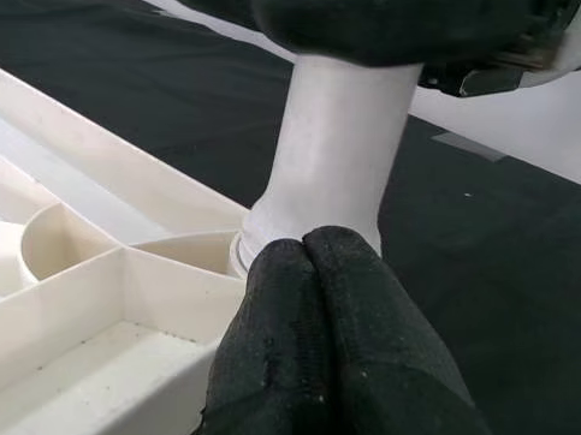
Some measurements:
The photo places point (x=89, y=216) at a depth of 20.3 centimeters.
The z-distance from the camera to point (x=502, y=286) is 28.3 centimeters.
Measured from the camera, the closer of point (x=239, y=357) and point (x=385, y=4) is point (x=239, y=357).
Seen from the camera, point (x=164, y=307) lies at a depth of 15.3 centimeters.
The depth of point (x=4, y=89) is 27.1 centimeters.
